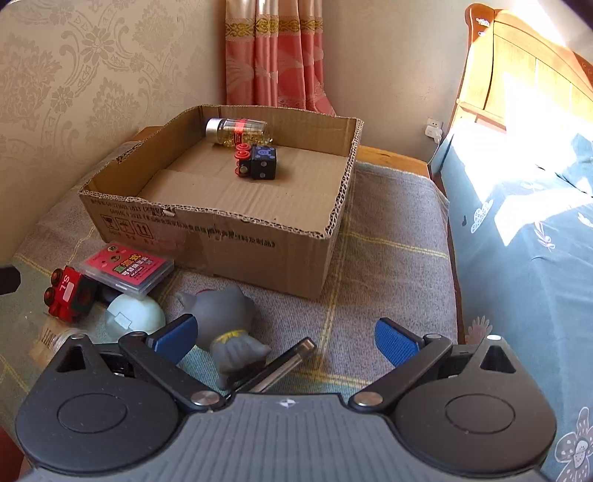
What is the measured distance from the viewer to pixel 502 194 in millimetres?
592

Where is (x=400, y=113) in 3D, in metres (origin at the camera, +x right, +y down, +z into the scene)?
(0.586, -0.726, 1.202)

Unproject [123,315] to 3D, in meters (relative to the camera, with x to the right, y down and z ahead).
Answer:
(-0.134, 0.051, 0.195)

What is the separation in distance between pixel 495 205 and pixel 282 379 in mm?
780

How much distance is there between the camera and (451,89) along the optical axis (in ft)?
3.32

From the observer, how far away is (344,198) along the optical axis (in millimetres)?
207

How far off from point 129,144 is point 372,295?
19.26 inches

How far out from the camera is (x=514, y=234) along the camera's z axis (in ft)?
1.69

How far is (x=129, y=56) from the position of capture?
0.38 m

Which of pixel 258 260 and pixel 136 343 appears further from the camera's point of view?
pixel 258 260

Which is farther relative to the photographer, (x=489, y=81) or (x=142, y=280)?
(x=489, y=81)

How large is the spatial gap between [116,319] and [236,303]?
4.22 inches

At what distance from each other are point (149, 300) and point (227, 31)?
856 mm

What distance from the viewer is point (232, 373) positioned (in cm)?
15.8

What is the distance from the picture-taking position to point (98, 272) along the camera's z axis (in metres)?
0.21

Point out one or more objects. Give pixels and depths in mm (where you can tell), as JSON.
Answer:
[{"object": "open cardboard box", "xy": [237, 237], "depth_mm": 196}, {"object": "red toy train", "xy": [69, 293], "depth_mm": 193}, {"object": "clear capsule bottle", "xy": [237, 131]}, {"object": "pink card case", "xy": [128, 267], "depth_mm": 224}]

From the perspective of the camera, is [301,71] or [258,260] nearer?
[258,260]

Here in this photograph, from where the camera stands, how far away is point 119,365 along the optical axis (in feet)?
0.25
